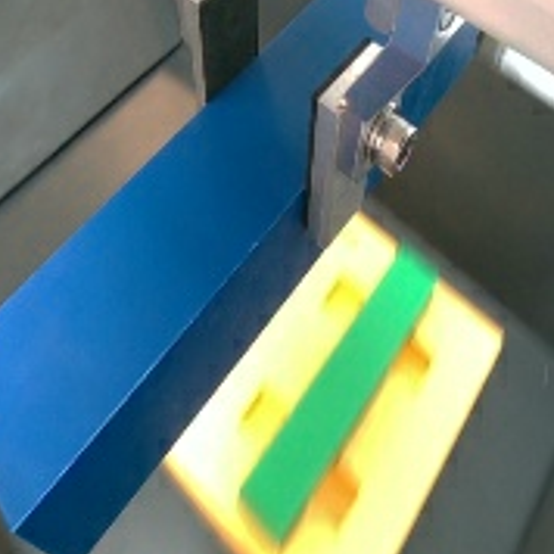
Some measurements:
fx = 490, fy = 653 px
<question>Is the spot at x=312, y=530 or the spot at x=104, y=256 the nearer one?</question>
<answer>the spot at x=104, y=256</answer>
<question>What's the additional depth of the spot at x=253, y=94 compared with the spot at x=91, y=368?</question>
<answer>1.4 inches</answer>
<question>Guess how far the spot at x=502, y=172 is from the lens.</question>
<answer>15.8 inches</answer>
<question>distance from camera to the spot at x=203, y=172?</question>
<answer>5.0 inches</answer>
<question>What's the z-distance of the spot at x=543, y=206 from the camera?</question>
<answer>15.5 inches</answer>
